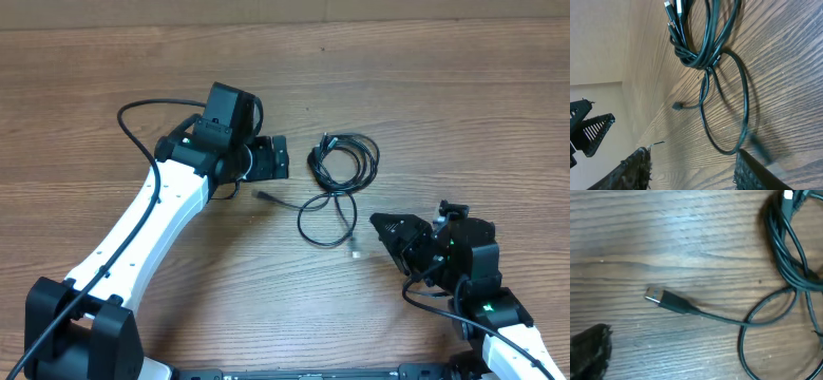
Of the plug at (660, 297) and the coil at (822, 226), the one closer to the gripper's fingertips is the plug.
